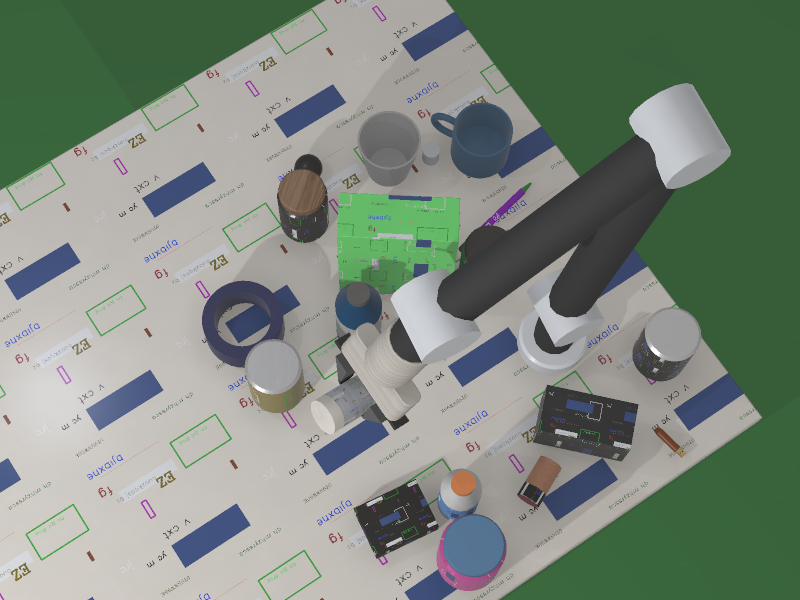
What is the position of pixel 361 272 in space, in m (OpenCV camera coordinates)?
(-0.051, -0.037, 2.078)

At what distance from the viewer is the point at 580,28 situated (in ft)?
10.672

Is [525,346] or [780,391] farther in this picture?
[780,391]

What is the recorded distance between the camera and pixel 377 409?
6.103 ft

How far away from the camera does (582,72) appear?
322.2 centimetres

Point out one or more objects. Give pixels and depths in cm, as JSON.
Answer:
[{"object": "cup", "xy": [388, 146], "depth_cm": 222.1}, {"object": "box", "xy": [395, 238], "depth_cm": 195.0}]

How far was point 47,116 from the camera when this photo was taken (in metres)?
3.165

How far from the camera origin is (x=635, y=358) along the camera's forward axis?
2118 mm

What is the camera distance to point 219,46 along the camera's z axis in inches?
126.86

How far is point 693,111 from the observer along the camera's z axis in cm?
152.3

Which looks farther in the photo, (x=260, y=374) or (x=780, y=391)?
(x=780, y=391)

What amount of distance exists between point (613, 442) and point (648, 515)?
3.154ft

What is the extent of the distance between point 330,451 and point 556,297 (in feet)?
1.271

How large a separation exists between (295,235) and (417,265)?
8.09 inches

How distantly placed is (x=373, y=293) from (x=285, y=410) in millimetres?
209

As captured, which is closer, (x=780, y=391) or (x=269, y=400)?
(x=269, y=400)

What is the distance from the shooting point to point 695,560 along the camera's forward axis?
9.569ft

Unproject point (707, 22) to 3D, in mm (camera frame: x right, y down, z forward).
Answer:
(643, -580, 3264)
